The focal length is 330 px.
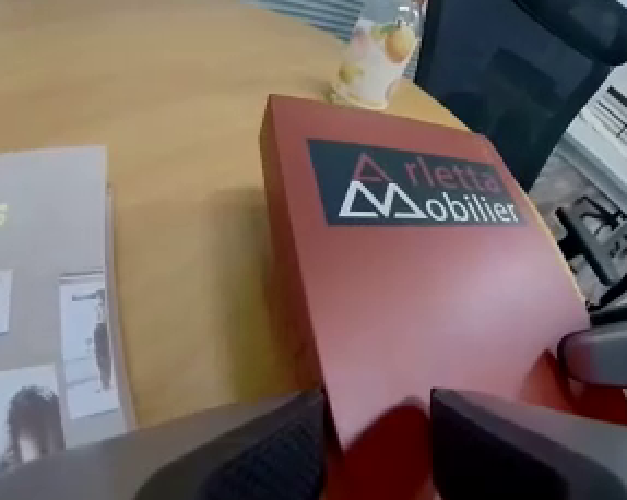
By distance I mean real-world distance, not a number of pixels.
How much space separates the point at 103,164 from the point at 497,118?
0.773 m

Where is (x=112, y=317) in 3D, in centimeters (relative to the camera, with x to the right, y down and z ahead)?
(-9.2, 3.1, 14.5)

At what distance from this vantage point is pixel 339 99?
36.0 centimetres

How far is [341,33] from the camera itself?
0.848 metres

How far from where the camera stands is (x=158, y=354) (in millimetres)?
160

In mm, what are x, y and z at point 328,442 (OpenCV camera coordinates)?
(3, 60, 97)

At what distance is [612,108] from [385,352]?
4349 mm

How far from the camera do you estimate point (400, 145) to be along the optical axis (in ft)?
0.584

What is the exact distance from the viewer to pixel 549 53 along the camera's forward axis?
0.520m

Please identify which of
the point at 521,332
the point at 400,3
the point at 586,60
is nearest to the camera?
the point at 521,332

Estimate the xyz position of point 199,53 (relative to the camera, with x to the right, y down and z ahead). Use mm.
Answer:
(-148, -239, 372)

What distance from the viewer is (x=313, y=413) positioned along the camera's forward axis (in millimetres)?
93

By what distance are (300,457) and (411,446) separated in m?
0.038

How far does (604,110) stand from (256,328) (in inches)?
171.70

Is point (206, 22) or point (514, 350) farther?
point (206, 22)

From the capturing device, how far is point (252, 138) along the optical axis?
29.0 cm

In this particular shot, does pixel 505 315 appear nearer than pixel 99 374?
No

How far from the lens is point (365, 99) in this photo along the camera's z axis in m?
0.347

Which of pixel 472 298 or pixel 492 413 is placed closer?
pixel 492 413

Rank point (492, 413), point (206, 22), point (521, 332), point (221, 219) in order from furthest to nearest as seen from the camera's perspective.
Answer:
point (206, 22)
point (221, 219)
point (521, 332)
point (492, 413)

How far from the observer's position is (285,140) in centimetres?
15.3

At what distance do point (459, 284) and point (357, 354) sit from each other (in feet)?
0.203

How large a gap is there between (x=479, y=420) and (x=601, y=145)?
1.355 m
